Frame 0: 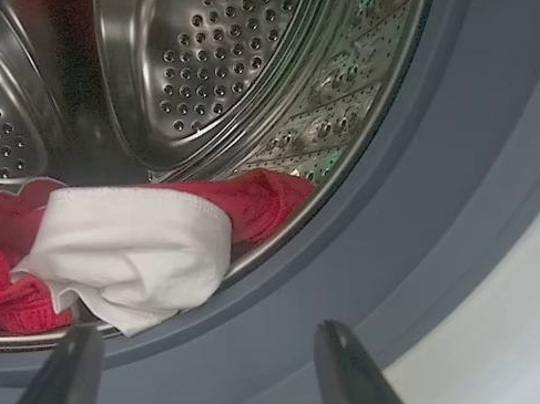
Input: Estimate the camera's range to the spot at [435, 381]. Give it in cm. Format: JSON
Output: {"result_cm": 16.8}
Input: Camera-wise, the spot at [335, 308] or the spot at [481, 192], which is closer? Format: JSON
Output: {"result": "spot at [481, 192]"}
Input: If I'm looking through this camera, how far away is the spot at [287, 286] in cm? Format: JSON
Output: {"result_cm": 18.2}
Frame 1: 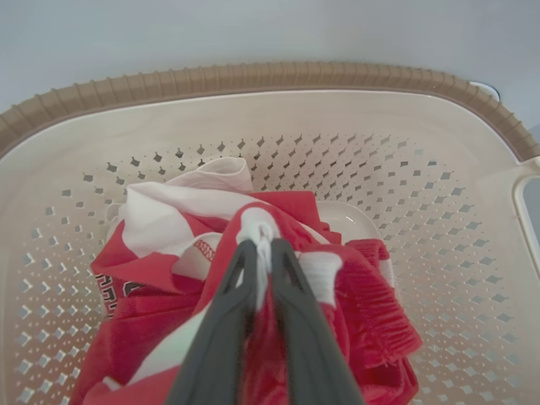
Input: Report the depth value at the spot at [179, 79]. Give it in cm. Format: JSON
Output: {"result_cm": 12.9}
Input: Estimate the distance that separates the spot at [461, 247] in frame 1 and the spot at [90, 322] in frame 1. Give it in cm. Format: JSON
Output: {"result_cm": 22.9}
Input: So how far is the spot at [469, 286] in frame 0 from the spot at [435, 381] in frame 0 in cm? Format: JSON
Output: {"result_cm": 3.7}
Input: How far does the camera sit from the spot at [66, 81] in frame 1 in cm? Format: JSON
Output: {"result_cm": 13.7}
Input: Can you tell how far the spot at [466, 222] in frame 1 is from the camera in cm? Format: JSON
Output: {"result_cm": 17.4}
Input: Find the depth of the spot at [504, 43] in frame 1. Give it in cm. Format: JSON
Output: {"result_cm": 13.8}
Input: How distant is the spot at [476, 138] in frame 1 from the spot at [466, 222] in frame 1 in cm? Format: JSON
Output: {"result_cm": 5.0}
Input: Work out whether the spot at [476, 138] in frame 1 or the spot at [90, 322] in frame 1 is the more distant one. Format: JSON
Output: {"result": "spot at [90, 322] in frame 1"}
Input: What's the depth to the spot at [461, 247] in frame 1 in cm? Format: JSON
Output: {"result_cm": 17.9}
